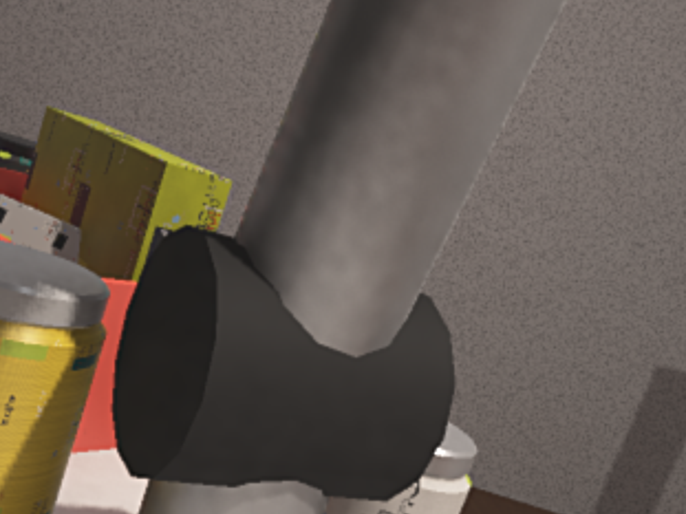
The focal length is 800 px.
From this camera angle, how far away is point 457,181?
0.284 metres

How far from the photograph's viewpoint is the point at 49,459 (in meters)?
0.326

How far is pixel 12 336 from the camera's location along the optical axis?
0.979ft

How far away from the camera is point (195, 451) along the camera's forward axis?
0.881ft

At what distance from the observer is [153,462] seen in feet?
0.927

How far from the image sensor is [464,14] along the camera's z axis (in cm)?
25.8

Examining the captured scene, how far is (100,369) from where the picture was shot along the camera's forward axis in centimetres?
51.2

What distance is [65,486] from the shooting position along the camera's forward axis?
0.470 meters
